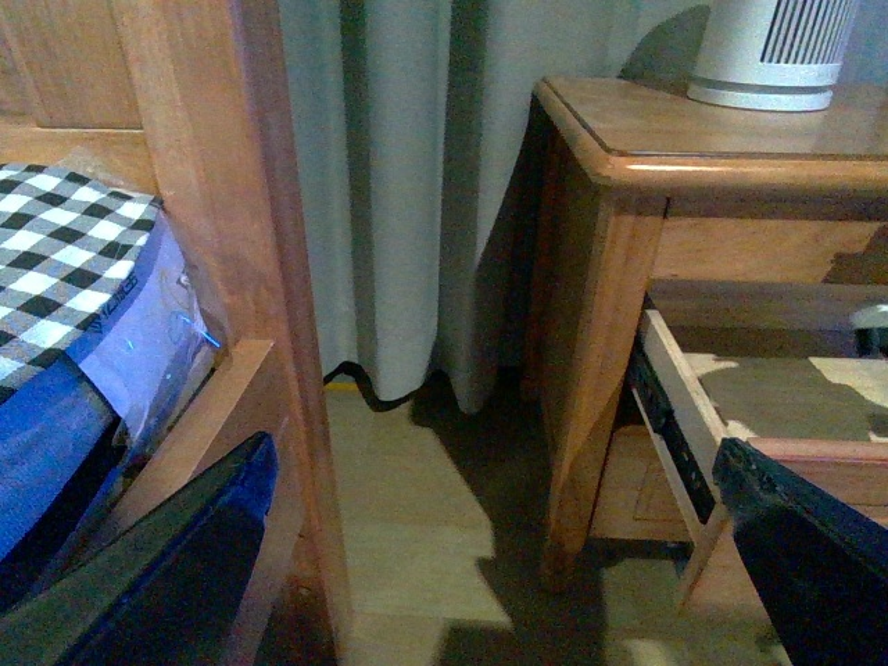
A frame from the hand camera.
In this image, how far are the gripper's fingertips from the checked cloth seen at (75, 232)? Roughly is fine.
251 mm

